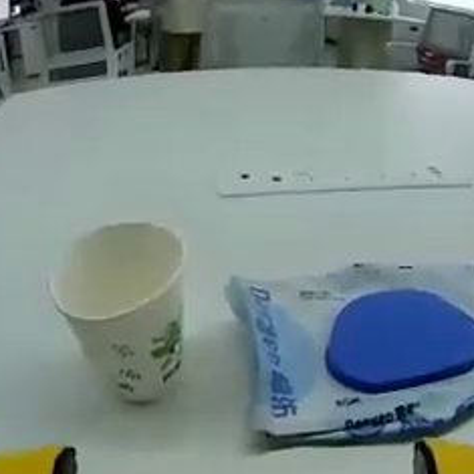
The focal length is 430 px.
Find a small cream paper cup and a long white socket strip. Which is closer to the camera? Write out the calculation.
Small cream paper cup: at (117, 285), depth ≈ 22.7 cm
Long white socket strip: at (239, 184), depth ≈ 43.0 cm
Compare the depths: 22.7 < 43.0
Closer: small cream paper cup
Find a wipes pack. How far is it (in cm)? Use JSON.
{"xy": [374, 351], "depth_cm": 23.7}
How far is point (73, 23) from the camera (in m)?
2.062
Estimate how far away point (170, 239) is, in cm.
21.6
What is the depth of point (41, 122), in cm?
64.8
